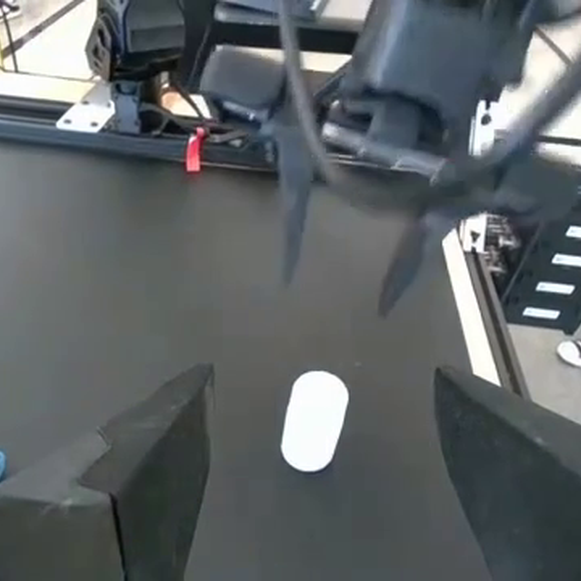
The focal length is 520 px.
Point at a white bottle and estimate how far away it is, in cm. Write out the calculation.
Position in the image: (315, 413)
Opposite edges: (285, 414), (340, 428)
Apparent size = √((340 - 285)² + (428 - 414)²) = 57 px
Real size ≈ 3.2 cm
Distance = focal length · real size / apparent size = 520 · 3.2 / 57 = 29.2 cm
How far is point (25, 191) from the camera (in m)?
0.51
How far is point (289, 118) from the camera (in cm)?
24.5
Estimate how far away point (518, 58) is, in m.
0.20
